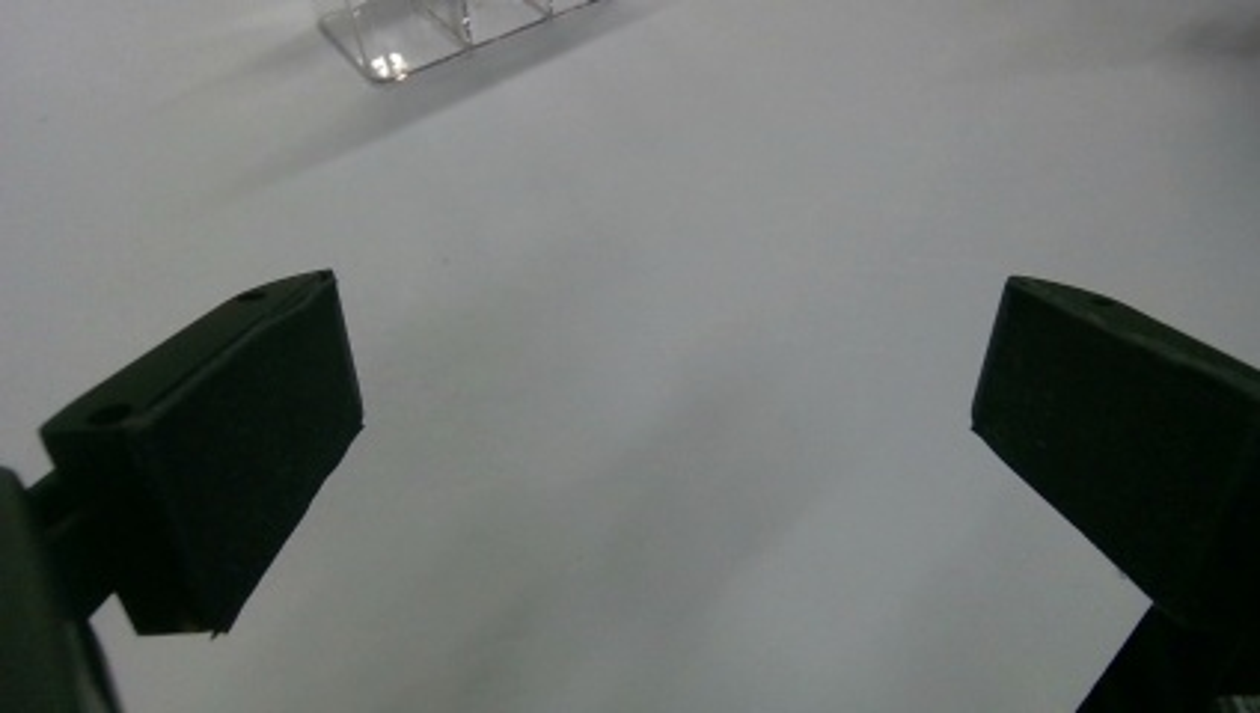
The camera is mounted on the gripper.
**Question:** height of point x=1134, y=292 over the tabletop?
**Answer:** About 0 millimeters

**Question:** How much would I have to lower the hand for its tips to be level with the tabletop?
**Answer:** About 78 millimeters

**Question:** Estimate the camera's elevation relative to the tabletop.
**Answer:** About 166 millimeters

